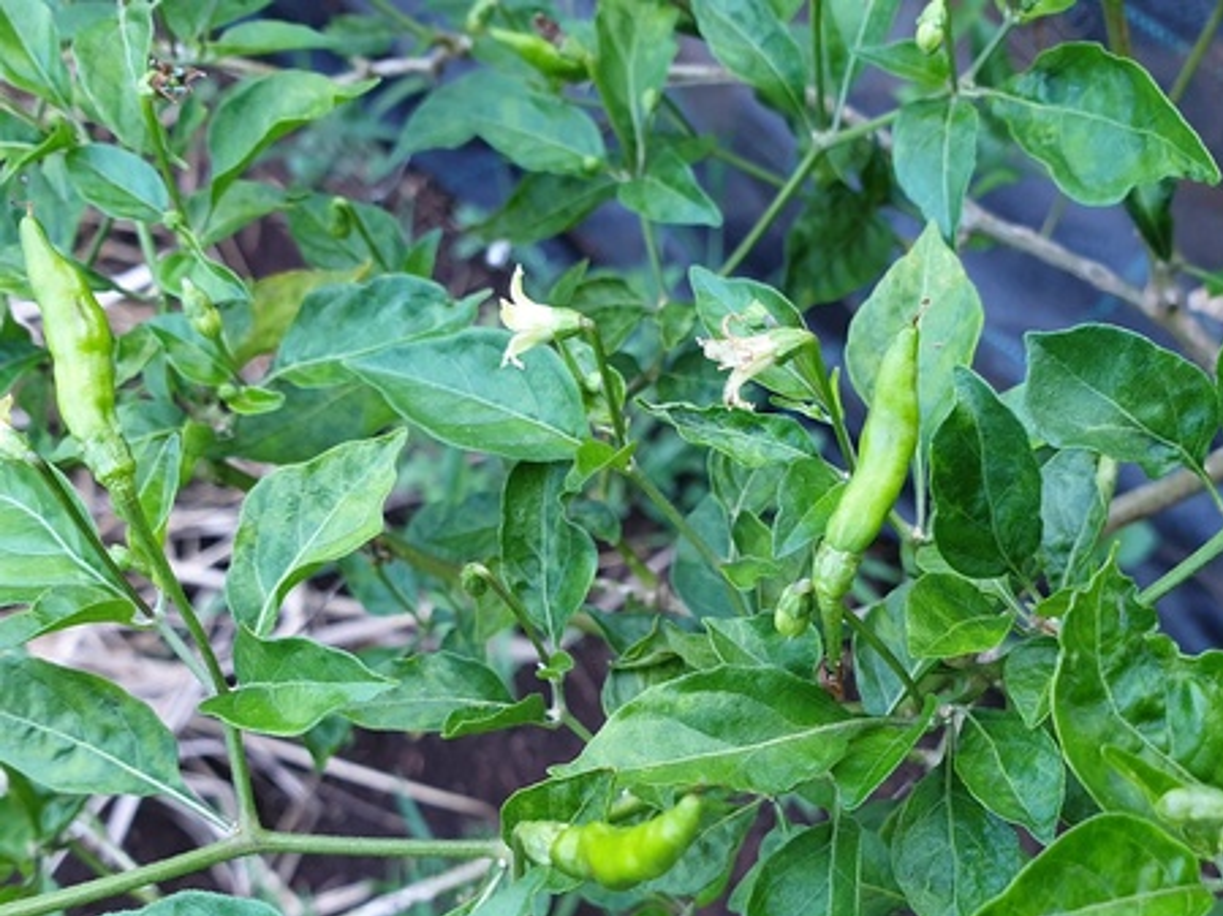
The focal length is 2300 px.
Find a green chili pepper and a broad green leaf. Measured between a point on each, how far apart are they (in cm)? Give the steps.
Green chili pepper: pixel (871, 479), depth ≈ 34.0 cm
Broad green leaf: pixel (724, 732), depth ≈ 35.2 cm
Offset in the image plane ≈ 4.3 cm
Depth offset = 35.2 - 34.0 = 1.2 cm
Total distance = √(offset in the image plane² + depth offset²) = √(4.3² + 1.2²) = 4.5 cm
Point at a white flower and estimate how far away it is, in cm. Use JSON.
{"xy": [748, 354], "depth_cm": 37.2}
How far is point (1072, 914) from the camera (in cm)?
31.5
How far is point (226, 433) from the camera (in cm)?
48.0
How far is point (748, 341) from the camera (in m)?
0.372
